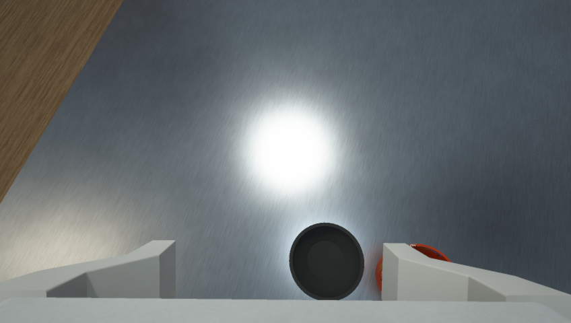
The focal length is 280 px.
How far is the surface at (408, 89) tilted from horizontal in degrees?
approx. 0°
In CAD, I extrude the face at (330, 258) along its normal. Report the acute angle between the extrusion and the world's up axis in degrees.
approx. 0°
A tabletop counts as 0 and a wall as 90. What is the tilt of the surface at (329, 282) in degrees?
approx. 44°
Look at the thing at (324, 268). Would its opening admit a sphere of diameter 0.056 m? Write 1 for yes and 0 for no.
1
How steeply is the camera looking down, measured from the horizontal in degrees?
approx. 71°
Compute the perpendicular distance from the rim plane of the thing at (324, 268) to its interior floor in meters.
approx. 0.026 m
